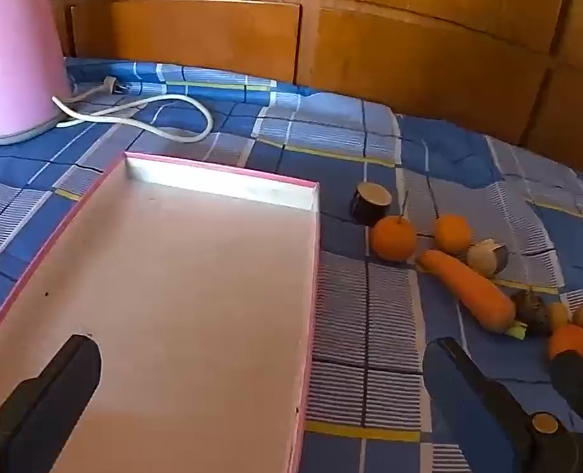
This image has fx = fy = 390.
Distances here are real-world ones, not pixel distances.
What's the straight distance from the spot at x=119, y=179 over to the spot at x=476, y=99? 50.5cm
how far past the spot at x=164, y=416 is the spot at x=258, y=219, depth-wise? 13.9cm
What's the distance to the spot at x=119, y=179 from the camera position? 32.8cm
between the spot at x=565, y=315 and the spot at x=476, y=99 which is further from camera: The spot at x=476, y=99
